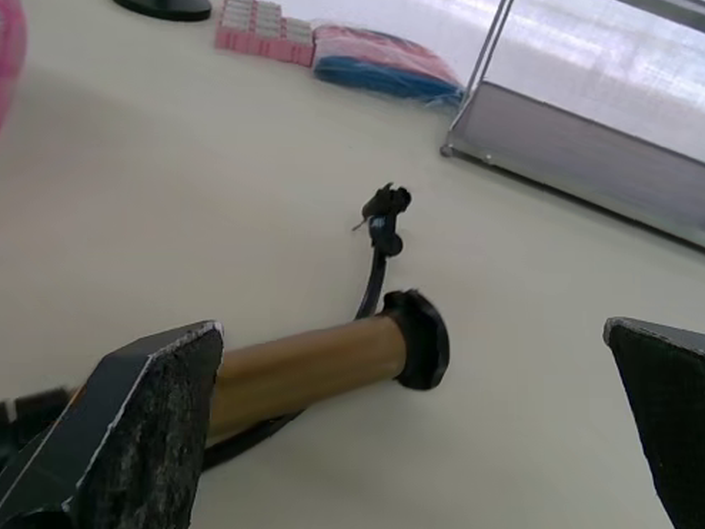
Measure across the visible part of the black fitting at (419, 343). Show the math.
Actual size ≈ 4.4 cm
Endpoints: (407, 291), (430, 389)
Size in the image = √((430 - 407)² + (389 - 291)²) = 101 px
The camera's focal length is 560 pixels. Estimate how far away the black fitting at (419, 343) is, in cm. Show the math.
Depth = focal length × actual size / size in the image = 560 × 4.4 / 101 = 24.4 cm
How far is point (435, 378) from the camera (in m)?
0.24
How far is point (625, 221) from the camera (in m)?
0.49
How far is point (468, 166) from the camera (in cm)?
48.9
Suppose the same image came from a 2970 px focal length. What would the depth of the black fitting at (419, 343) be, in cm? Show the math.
Depth = focal length × actual size / size in the image = 2970 × 4.4 / 101 = 129.4 cm
